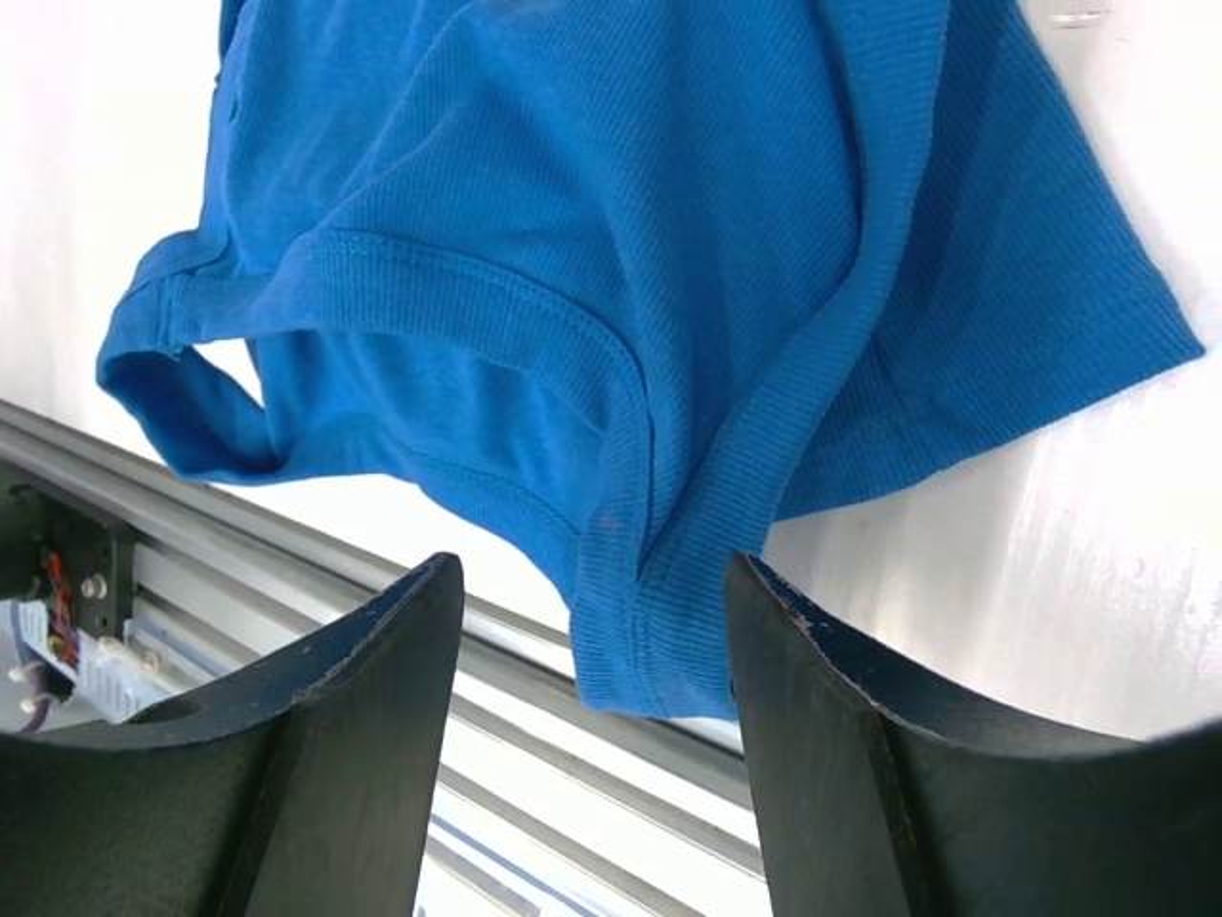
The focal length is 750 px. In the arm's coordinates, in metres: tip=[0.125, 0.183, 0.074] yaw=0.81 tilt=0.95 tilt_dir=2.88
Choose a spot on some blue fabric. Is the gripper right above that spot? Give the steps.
Blue fabric: pixel (652, 277)
Spot straight below the gripper: (654, 547)
Error right in the picture ≈ 0.001 m
Error up in the picture ≈ 0.059 m
Picture right, in the arm's axes = (cos(yaw), sin(yaw)) = (cos(0.81), sin(0.81)) = (0.689, 0.724)
Picture up, in the arm's axes = (-sin(yaw), cos(yaw)) = (-0.724, 0.689)
Move = error right × picture right + error up × picture up = 0.001 × (0.689, 0.724) + 0.059 × (-0.724, 0.689) = (-0.042, 0.041) m
Target = tip + move = (0.125, 0.183) + (-0.042, 0.041) = (0.083, 0.224) m
Length of the move = √((-0.042)² + 0.041²) = 0.059 m
Lined up (within 0.02 m)? 0.059 ≥ 0.02, so no
